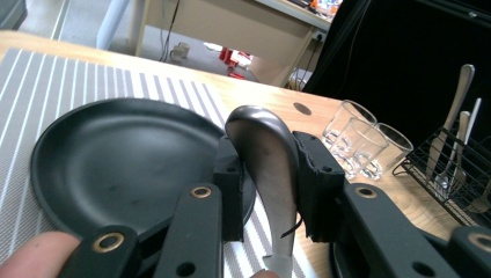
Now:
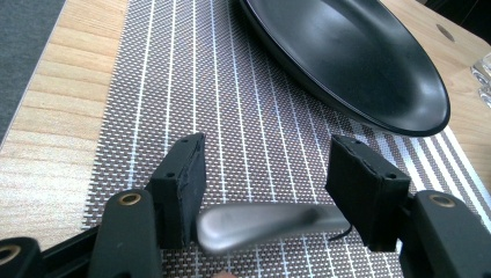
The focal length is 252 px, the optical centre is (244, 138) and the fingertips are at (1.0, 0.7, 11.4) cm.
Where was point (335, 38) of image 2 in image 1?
[158, 169]
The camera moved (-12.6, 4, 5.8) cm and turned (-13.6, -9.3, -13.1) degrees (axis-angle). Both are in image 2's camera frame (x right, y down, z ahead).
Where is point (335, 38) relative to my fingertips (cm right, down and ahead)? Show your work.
Match in image 1: (158, 169)
Lens distortion: small
Without the rotation = (158, 169) rotated by (13.6, 9.3, 13.1) degrees = (203, 94)
Disparity in x = 203 - 335 = -132 px
Pixels from centre = 203 - 244 = -41 px
Depth = (focal length · move right - pixels from centre · move ahead) / disparity = (252 · (-12.6) - (-41) · 5.8) / (-132) = (-3175.2 - (-237.8)) / (-132) = -2937.4 / (-132) = 22.3 cm
Right of the camera = (x - centre x) · depth / focal length = (335 - 244) · 22.3 / 252 = 8.1 cm
Down from the camera = (y - centre y) · depth / focal length = (38 - 138) · 22.3 / 252 = -8.8 cm
Offset = (right, down, depth) - fingertips = (8.1, -8.8, 22.3) - (1.0, 0.7, 11.4) = (7.1, -9.5, 10.9) cm
Is that point where the fingertips would close? no
